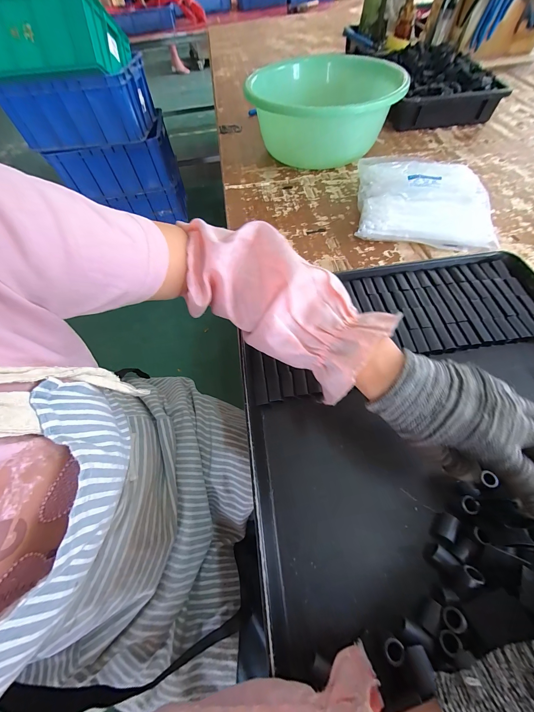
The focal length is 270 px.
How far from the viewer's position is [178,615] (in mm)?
314

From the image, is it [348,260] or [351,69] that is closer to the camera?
[348,260]

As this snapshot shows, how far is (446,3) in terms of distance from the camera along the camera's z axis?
75.1cm

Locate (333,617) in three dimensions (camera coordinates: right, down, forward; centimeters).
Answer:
(5.2, 20.4, 21.2)

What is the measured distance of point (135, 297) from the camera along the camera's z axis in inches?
8.74

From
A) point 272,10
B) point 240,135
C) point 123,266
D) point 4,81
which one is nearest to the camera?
point 123,266

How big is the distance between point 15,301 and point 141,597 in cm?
33.4

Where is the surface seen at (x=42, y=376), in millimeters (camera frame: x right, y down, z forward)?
(-140, 12, 165)

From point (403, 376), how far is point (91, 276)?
235mm

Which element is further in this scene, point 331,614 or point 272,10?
point 272,10

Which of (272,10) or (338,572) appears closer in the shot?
(338,572)

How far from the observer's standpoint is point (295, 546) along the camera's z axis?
237mm

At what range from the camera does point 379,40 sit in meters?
0.90

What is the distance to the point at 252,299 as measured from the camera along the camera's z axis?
0.819ft

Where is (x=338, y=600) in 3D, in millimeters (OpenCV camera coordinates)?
(57, 195, 217)

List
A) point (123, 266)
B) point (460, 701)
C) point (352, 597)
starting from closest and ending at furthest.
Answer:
point (460, 701) < point (123, 266) < point (352, 597)

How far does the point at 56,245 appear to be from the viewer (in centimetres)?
15.6

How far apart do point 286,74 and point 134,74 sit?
1232 mm

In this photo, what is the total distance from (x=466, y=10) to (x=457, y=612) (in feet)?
4.82

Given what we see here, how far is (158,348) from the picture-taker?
132.7 cm

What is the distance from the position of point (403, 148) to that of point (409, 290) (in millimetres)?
484

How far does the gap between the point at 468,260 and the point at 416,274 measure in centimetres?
7.8

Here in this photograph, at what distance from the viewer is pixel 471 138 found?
618 millimetres
